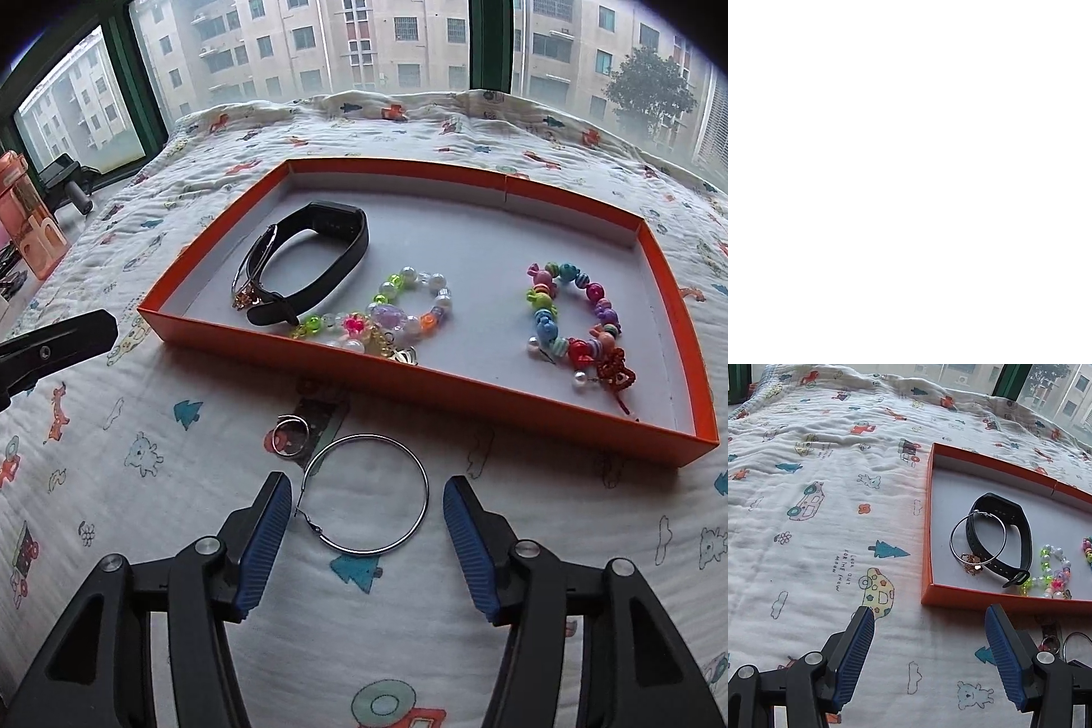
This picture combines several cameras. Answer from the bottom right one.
the surface at 958,443 distance from the small gold charm at 972,563:
217 millimetres
camera distance difference the small gold charm at 972,563 vs the surface at 1029,679:
140 millimetres
the surface at 957,455 depth value:
279 millimetres
range to the surface at 1055,466:
382 millimetres
